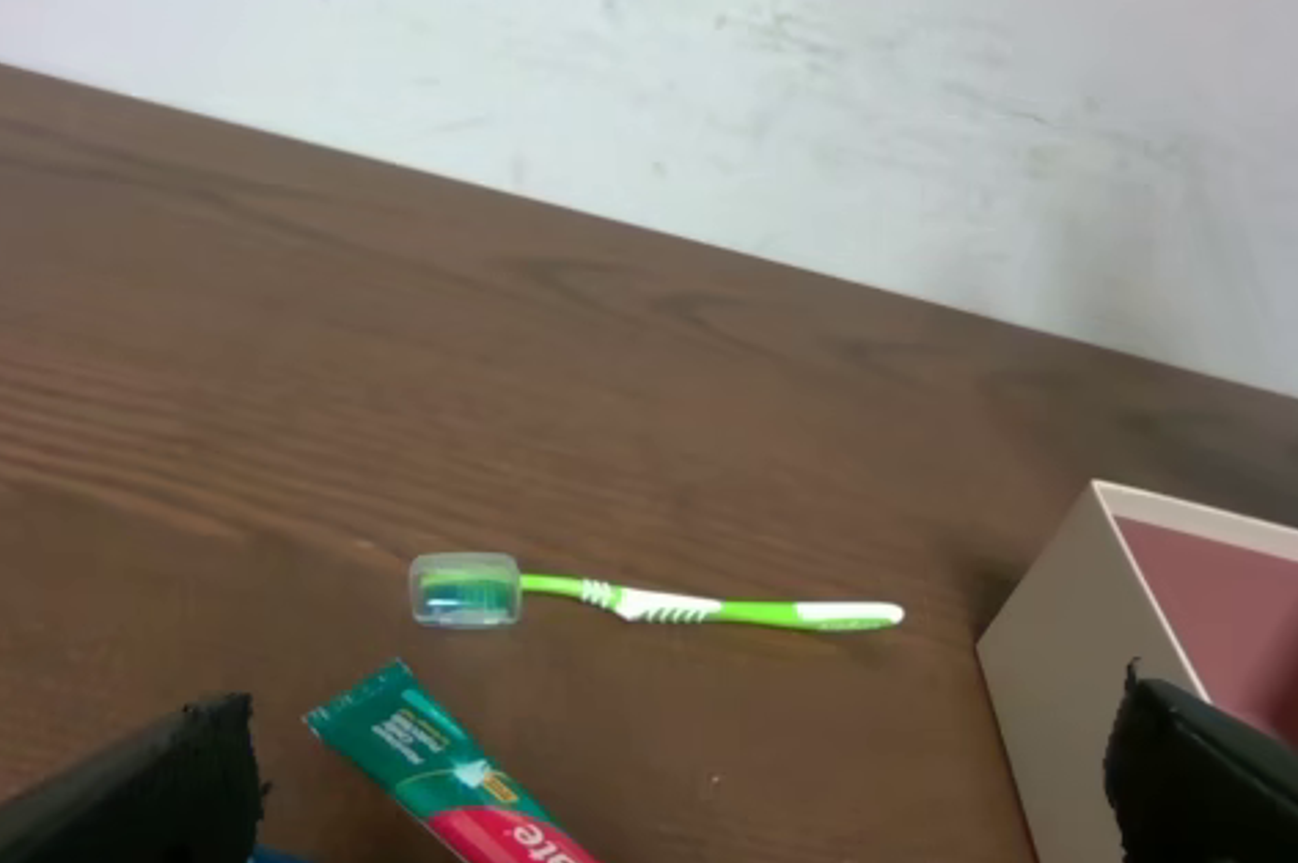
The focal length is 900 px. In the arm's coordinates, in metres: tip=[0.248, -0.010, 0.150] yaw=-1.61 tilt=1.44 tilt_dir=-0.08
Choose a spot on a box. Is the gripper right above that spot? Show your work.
Box: at (1255, 611)
Where the gripper would land: below the image
Error right in the image ≈ 0.265 m
Error up in the image ≈ 0.181 m
Image right, in the arm's axes = (cos(yaw), sin(yaw)) = (cos(-1.61), sin(-1.61)) = (-0.039, -0.999)
Image up, in the arm's axes = (-sin(yaw), cos(yaw)) = (0.999, -0.039)
Move = error right * image right + error up * image up = 0.265 * (-0.039, -0.999) + 0.181 * (0.999, -0.039) = (0.170, -0.272) m
New position = tip + move = (0.248, -0.010) + (0.170, -0.272) = (0.418, -0.282) m
Distance to move = sqrt(0.170^2 + (-0.272)^2) = 0.321 m
Lined up (within 0.02 m)? 0.321 >= 0.02, so no
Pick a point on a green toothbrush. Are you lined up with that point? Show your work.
Green toothbrush: at (468, 584)
Where the gripper would land: below the image
Error right in the image ≈ -0.025 m
Error up in the image ≈ 0.161 m
Image right, in the arm's axes = (cos(yaw), sin(yaw)) = (cos(-1.61), sin(-1.61)) = (-0.039, -0.999)
Image up, in the arm's axes = (-sin(yaw), cos(yaw)) = (0.999, -0.039)
Move = error right * image right + error up * image up = -0.025 * (-0.039, -0.999) + 0.161 * (0.999, -0.039) = (0.162, 0.019) m
New position = tip + move = (0.248, -0.010) + (0.162, 0.019) = (0.410, 0.009) m
Distance to move = sqrt(0.162^2 + 0.019^2) = 0.163 m
Lined up (within 0.02 m)? 0.163 >= 0.02, so no
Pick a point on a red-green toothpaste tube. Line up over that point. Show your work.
Red-green toothpaste tube: at (380, 721)
Where the gripper would land: below the image
Error right in the image ≈ -0.040 m
Error up in the image ≈ 0.104 m
Image right, in the arm's axes = (cos(yaw), sin(yaw)) = (cos(-1.61), sin(-1.61)) = (-0.039, -0.999)
Image up, in the arm's axes = (-sin(yaw), cos(yaw)) = (0.999, -0.039)
Move = error right * image right + error up * image up = -0.040 * (-0.039, -0.999) + 0.104 * (0.999, -0.039) = (0.105, 0.036) m
New position = tip + move = (0.248, -0.010) + (0.105, 0.036) = (0.353, 0.026) m
Distance to move = sqrt(0.105^2 + 0.036^2) = 0.111 m
Lined up to begin with (within 0.02 m)? 0.111 >= 0.02, so no
